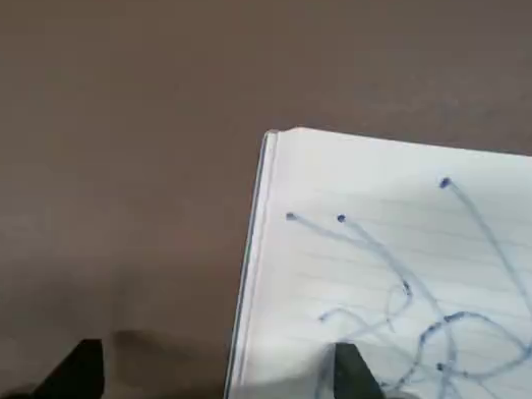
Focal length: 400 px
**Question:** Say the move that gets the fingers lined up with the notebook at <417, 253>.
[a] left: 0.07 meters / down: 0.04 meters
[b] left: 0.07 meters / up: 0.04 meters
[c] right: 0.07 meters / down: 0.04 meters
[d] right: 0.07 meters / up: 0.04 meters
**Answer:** d

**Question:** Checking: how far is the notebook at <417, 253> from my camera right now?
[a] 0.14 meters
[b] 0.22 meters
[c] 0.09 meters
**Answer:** a

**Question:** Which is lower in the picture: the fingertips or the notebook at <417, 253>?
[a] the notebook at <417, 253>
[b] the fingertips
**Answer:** b

